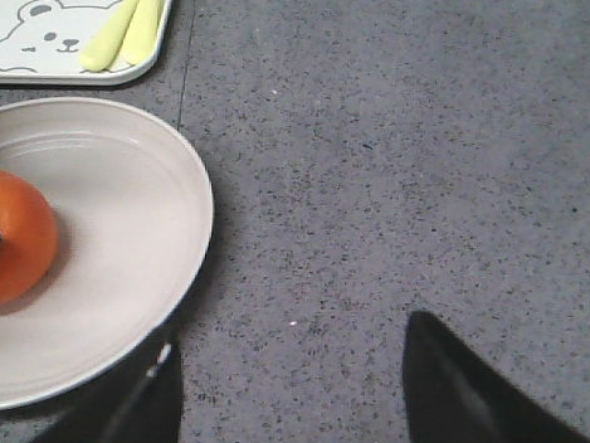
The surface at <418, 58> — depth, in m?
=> 0.446 m
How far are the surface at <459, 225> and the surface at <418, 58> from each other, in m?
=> 0.152 m
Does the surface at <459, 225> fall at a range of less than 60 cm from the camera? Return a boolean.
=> True
